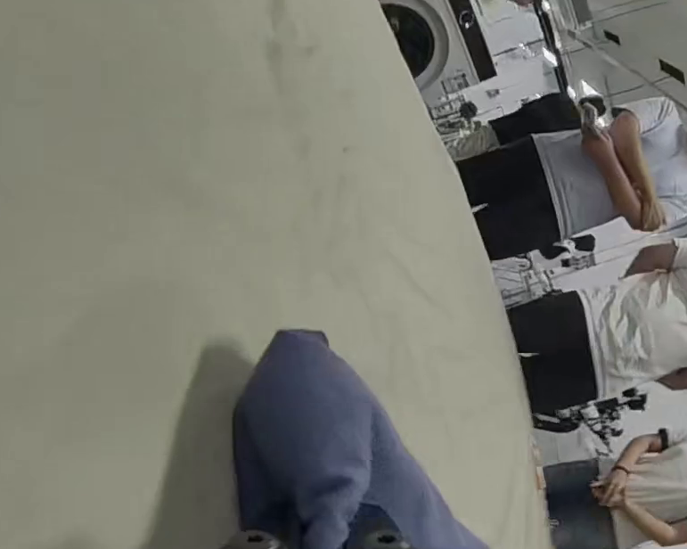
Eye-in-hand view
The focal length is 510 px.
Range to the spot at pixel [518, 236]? About 172.4 cm from the camera.
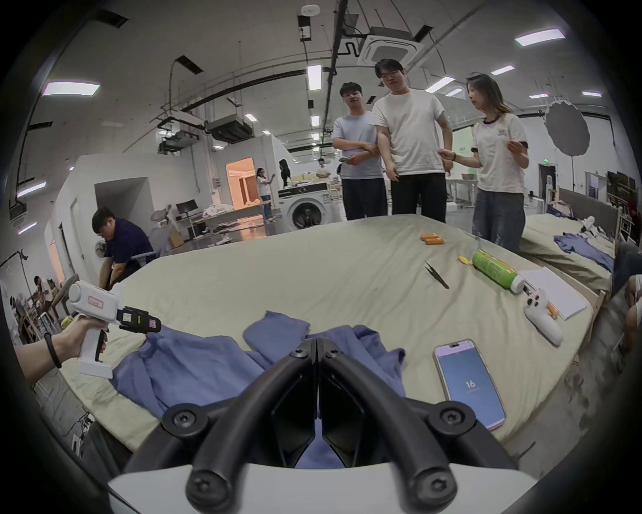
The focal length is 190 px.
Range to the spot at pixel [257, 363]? About 28.2 cm from the camera.
